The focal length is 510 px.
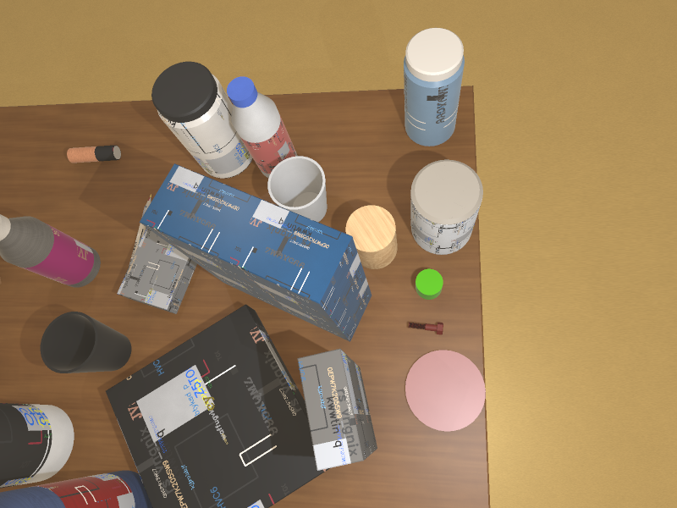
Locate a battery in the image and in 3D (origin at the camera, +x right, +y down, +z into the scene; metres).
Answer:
[94, 153], at (-0.342, -0.140, 0.713)

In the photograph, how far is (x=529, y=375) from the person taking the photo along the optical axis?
122.2 cm

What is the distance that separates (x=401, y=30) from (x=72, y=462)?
144.4 cm

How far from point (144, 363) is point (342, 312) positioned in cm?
28.9

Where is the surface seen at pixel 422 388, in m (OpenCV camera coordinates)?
(0.095, 0.151, 0.573)

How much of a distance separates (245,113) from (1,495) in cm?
41.5

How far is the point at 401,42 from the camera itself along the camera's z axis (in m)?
1.563

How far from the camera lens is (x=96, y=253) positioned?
0.682 m

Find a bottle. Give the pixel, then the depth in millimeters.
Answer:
[259,125], 569 millimeters

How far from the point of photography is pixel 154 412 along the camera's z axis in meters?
0.570

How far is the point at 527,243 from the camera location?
4.331 feet

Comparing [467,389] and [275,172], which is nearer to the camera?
[467,389]

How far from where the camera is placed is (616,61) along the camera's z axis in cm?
144.4

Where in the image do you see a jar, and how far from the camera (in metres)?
(200, 118), 0.566 metres

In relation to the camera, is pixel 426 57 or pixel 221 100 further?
pixel 221 100

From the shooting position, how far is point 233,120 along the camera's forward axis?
0.579 meters

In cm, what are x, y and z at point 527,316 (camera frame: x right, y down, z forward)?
(47.0, 15.4, 126.5)

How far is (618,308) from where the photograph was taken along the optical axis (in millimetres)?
1241

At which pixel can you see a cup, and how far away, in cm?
(79, 342), 61.1 cm

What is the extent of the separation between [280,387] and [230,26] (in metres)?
1.459

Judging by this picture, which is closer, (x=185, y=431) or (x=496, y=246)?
(x=185, y=431)
